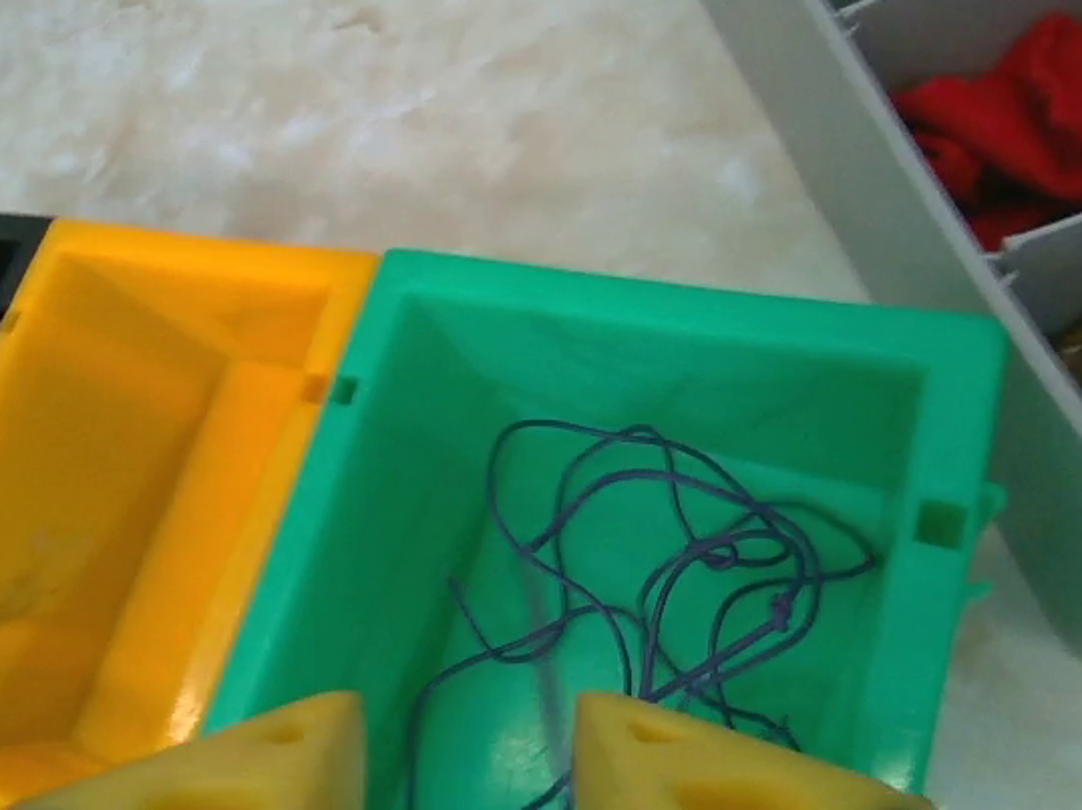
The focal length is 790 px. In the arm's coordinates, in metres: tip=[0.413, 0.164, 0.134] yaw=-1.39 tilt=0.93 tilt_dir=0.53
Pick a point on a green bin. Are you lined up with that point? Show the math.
Green bin: at (666, 314)
Where the gripper would land if lowered vertically: (668, 749)
Offset right in the picture ≈ 0.023 m
Offset up in the picture ≈ 0.073 m
Picture right, in the arm's axes = (cos(yaw), sin(yaw)) = (cos(-1.39), sin(-1.39)) = (0.180, -0.984)
Picture up, in the arm's axes = (-sin(yaw), cos(yaw)) = (0.984, 0.180)
Move = offset right × picture right + offset up × picture up = 0.023 × (0.180, -0.984) + 0.073 × (0.984, 0.180) = (0.076, -0.009) m
Target = tip + move = (0.413, 0.164) + (0.076, -0.009) = (0.489, 0.155) m
Length of the move = √(0.076² + (-0.009)²) = 0.077 m
Lined up (within 0.02 m)? 0.077 ≥ 0.02, so no
